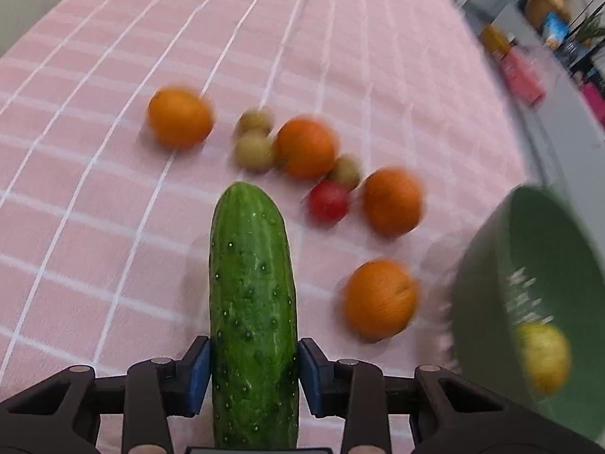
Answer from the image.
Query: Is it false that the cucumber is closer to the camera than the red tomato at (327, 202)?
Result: No.
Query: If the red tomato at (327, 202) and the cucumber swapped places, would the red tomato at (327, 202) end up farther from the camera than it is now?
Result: No.
